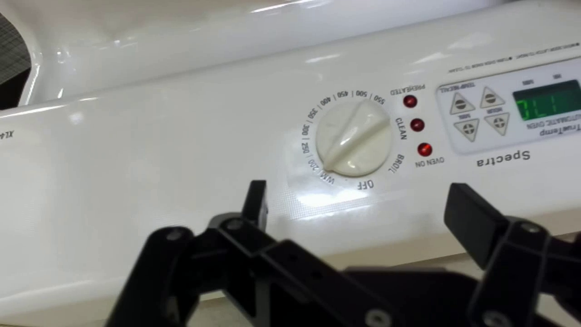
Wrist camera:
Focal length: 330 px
the point at <174, 146> to the point at <451, 190> dist (inches) = 7.1
z offset the point at <350, 21> from the point at <174, 146> (inches) = 4.1
distance from the point at <551, 35> to the point at <187, 152> (inches) = 10.6
shallower of the point at <187, 152> and the point at <451, 190> = point at <451, 190>
the point at <503, 201>/the point at <151, 37> closer to camera = point at <503, 201>
camera-to-point at <551, 35> distance (inches) = 9.2
Euclidean the point at <503, 201>–the point at <151, 37> (inches) = 13.9
